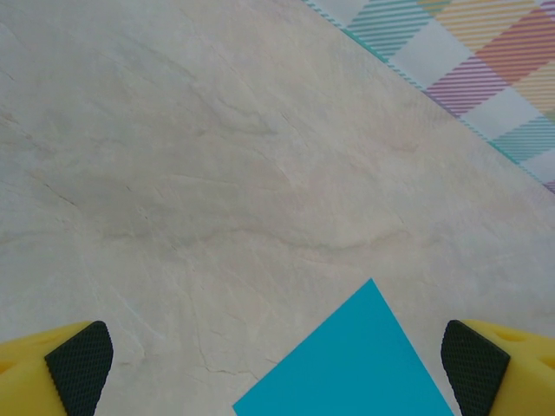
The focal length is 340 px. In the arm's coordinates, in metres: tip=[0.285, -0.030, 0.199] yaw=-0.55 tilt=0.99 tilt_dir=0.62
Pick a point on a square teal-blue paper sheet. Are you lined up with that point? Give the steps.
Square teal-blue paper sheet: pixel (357, 366)
Where the gripper would land if it went straight down: (142, 353)
Error right in the image ≈ 0.194 m
Error up in the image ≈ -0.011 m
Image right, in the arm's axes = (cos(yaw), sin(yaw)) = (cos(-0.55), sin(-0.55)) = (0.853, -0.523)
Image up, in the arm's axes = (-sin(yaw), cos(yaw)) = (0.523, 0.853)
Move = error right × image right + error up × image up = 0.194 × (0.853, -0.523) + (-0.011) × (0.523, 0.853) = (0.160, -0.111) m
Target = tip + move = (0.285, -0.030) + (0.160, -0.111) = (0.445, -0.141) m
Distance to move = √(0.160² + (-0.111)²) = 0.195 m
Lined up (within 0.02 m)? 0.195 ≥ 0.02, so no
